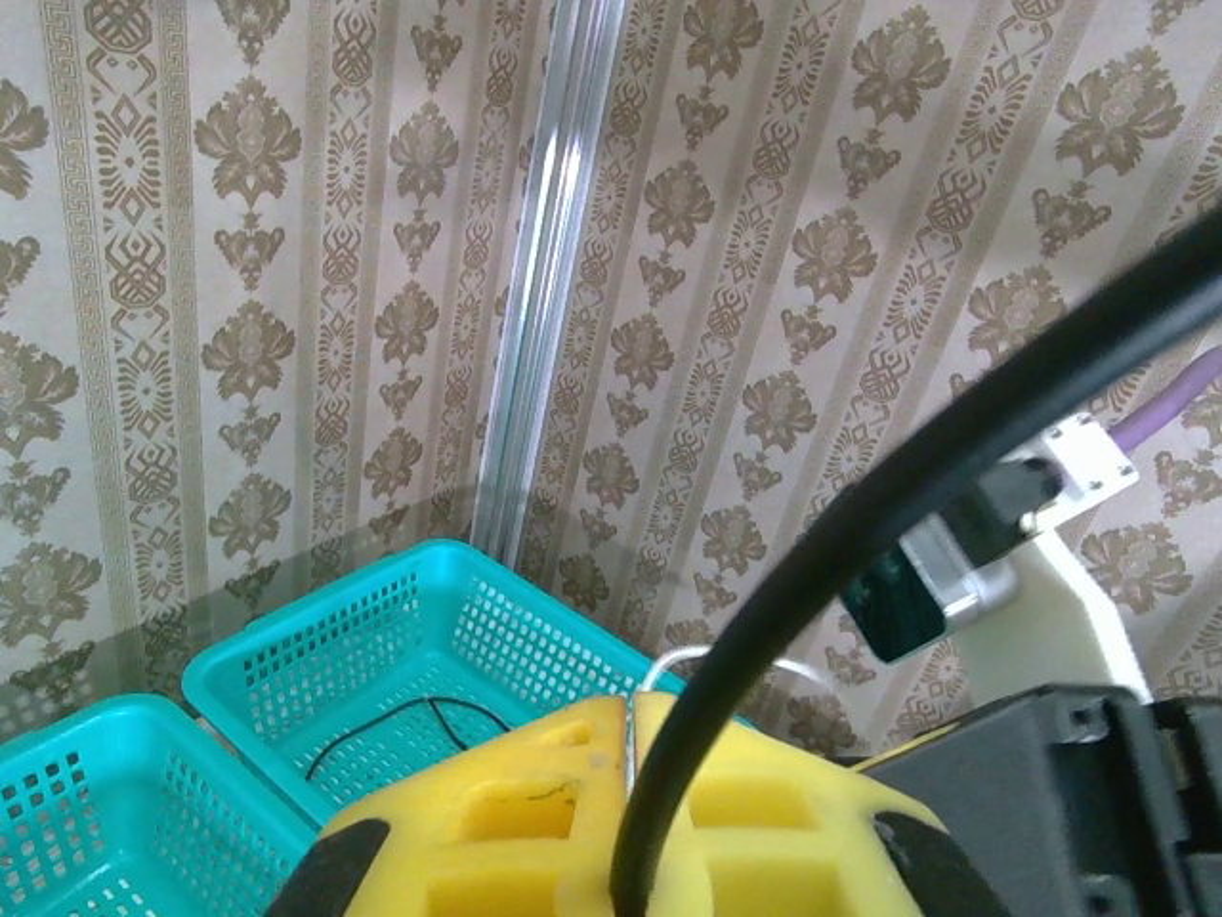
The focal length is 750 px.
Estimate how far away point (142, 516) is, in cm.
49.0
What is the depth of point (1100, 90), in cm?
46.0
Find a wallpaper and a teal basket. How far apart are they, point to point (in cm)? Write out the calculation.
Wallpaper: at (854, 195), depth ~ 55.5 cm
Teal basket: at (434, 621), depth ~ 68.4 cm
Gap across the image ~ 49.0 cm
Depth gap = 68.4 - 55.5 = 12.9 cm
Straight-line distance = sqrt(gap across the image**2 + depth gap**2) = sqrt(49.0**2 + 12.9**2) = 50.7 cm
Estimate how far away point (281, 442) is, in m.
0.562
